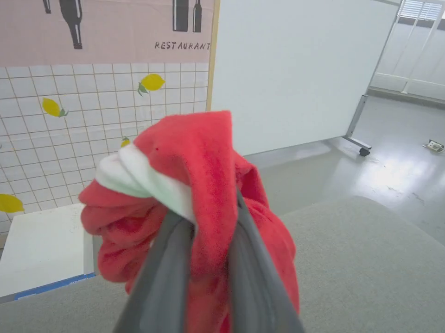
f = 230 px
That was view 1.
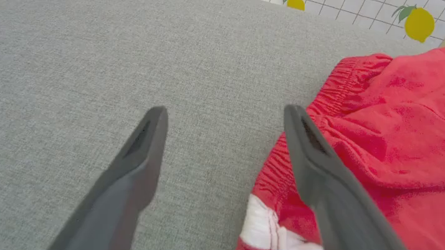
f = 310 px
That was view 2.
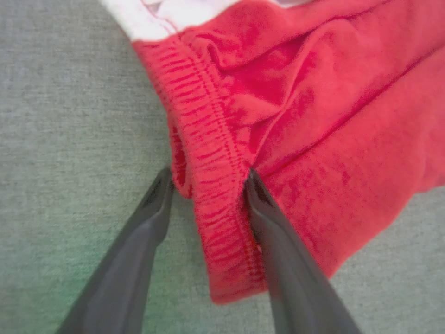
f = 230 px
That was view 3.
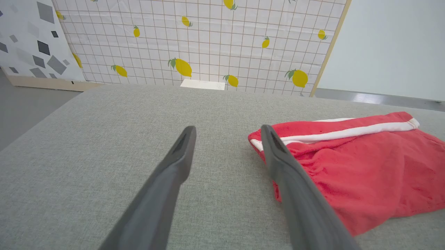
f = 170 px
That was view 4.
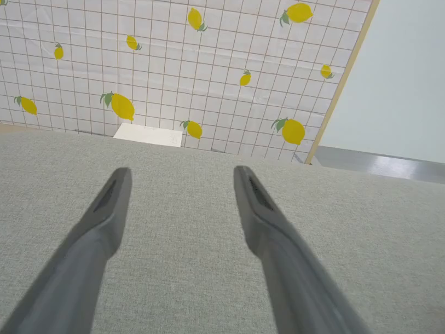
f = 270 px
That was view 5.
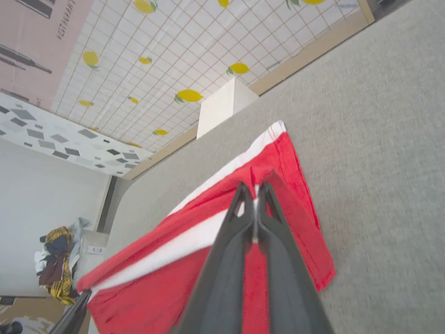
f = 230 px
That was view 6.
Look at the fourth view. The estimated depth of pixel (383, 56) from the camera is 910 mm.
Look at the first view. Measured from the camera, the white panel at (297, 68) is 1118 mm away.
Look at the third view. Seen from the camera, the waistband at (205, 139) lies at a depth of 91 mm.
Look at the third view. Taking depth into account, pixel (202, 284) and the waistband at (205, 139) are 63 mm apart.
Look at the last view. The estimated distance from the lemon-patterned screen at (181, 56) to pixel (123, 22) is 197 mm.
